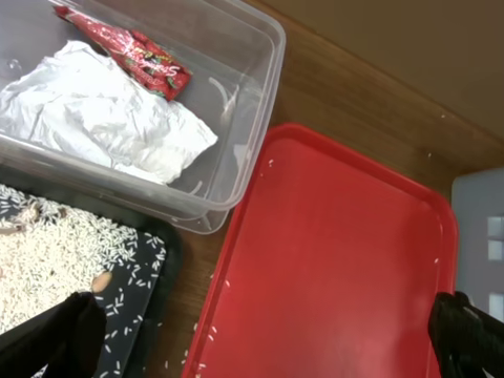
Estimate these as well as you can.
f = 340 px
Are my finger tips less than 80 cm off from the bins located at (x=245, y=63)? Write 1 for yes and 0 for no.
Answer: 1
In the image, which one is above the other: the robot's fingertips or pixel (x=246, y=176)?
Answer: pixel (x=246, y=176)
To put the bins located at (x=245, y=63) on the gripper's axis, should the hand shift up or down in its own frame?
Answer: up
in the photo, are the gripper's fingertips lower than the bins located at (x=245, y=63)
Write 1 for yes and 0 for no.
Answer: 1
